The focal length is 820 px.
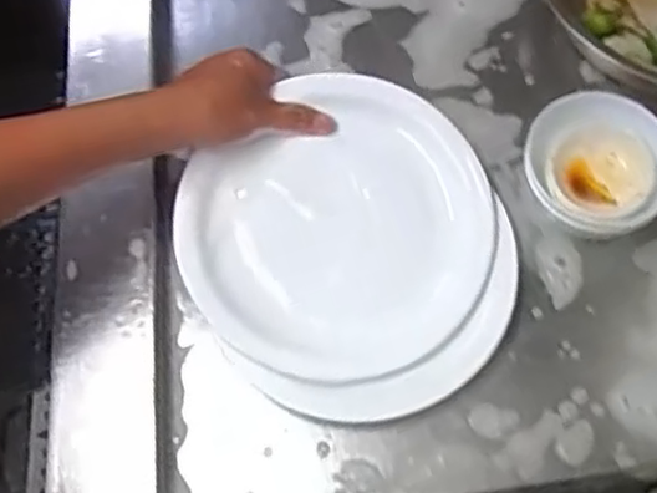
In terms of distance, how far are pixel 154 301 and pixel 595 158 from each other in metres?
0.341

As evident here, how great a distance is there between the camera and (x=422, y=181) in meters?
0.621

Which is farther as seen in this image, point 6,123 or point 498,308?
point 498,308

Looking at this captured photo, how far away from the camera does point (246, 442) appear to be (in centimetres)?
59.1

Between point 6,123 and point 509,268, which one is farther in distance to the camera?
point 509,268

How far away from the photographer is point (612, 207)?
1.931 ft

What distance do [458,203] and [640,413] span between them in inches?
7.58

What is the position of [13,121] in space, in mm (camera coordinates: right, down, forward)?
(-193, -78, 512)

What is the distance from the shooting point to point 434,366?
584 millimetres

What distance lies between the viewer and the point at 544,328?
0.610 m

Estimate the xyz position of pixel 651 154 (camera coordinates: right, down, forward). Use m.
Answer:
(0.240, -0.067, 0.589)

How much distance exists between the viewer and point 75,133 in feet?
1.721

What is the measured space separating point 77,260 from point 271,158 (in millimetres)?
160

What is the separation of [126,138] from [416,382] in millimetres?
257

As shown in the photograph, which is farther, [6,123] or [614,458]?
[614,458]

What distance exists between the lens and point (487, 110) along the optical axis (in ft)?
2.218

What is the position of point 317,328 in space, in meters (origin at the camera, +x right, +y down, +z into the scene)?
(-0.006, 0.056, 0.603)

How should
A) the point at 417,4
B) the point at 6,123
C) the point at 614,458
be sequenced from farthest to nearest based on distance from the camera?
1. the point at 417,4
2. the point at 614,458
3. the point at 6,123

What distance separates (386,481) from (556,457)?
0.383 feet

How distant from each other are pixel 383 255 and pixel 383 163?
0.071 metres

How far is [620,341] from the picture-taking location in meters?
0.599

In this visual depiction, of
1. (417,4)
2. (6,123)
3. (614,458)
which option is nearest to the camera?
(6,123)

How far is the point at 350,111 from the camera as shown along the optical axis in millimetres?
633
